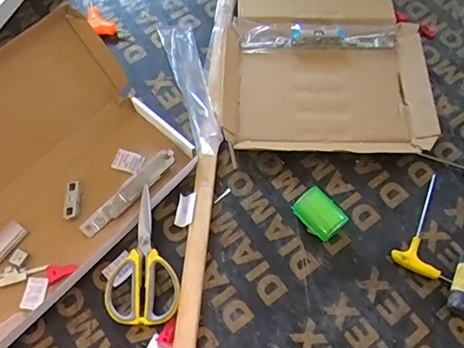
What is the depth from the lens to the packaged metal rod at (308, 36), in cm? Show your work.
Edges: (240, 39), (395, 34)
Actual size parallel to the image plane ≈ 23.7 cm
Size in pixels = √((395 − 240)² + (39 − 34)²) = 155 px
Focal length ≈ 440 px
Distance = focal length × actual size / size in pixels = 440 × 23.7 / 155 = 67.3 cm
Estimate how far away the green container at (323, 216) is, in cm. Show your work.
Edges: (300, 196), (336, 232)
Actual size parallel to the image plane ≈ 6.7 cm
Size in pixels = √((336 − 300)² + (232 − 196)²) = 51 px
Distance = focal length × actual size / size in pixels = 440 × 6.7 / 51 = 57.8 cm
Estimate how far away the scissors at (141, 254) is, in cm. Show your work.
Edges: (149, 193), (105, 307)
Actual size parallel to the image plane ≈ 15.4 cm
Size in pixels = √((149 − 105)² + (307 − 193)²) = 122 px
Distance = focal length × actual size / size in pixels = 440 × 15.4 / 122 = 55.5 cm
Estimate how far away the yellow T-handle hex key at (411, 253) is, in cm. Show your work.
Edges: (434, 173), (450, 283)
Actual size parallel to the image plane ≈ 14.3 cm
Size in pixels = √((450 − 434)² + (283 − 173)²) = 111 px
Distance = focal length × actual size / size in pixels = 440 × 14.3 / 111 = 56.7 cm
